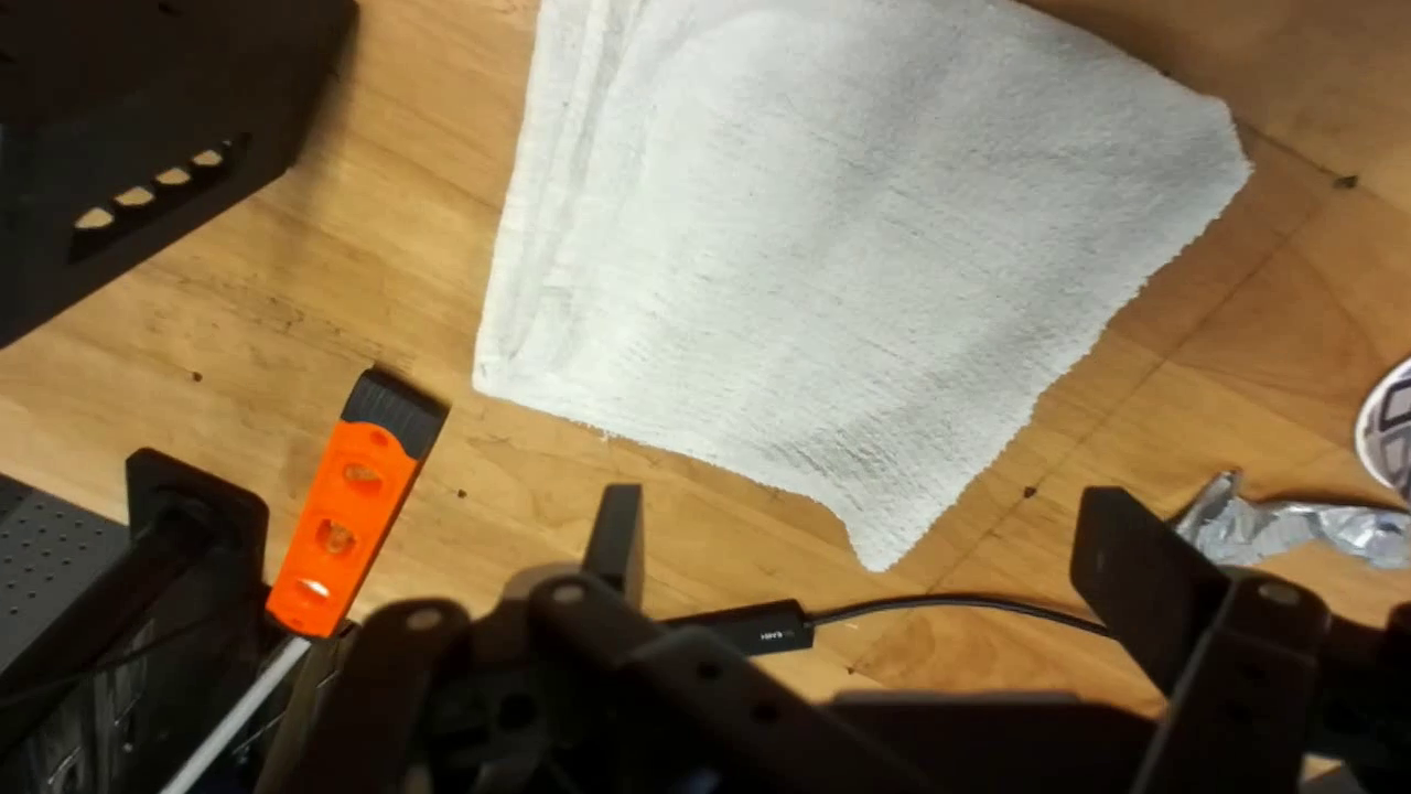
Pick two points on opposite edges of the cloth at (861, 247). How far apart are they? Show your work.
Physical size ~ 21.1 cm
Opposite edges: (527, 95), (1087, 350)
Size in the image = sqrt((1087 - 527)**2 + (350 - 95)**2) = 615 px
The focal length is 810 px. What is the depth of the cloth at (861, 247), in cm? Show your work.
Distance = focal length * physical size / size in the image = 810 * 21.1 / 615 = 27.8 cm
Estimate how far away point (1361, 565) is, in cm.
32.0
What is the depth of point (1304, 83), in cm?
23.3
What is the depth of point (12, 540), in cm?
109.2
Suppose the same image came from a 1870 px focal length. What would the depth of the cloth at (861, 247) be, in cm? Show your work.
Distance = focal length * physical size / size in the image = 1870 * 21.1 / 615 = 64.2 cm
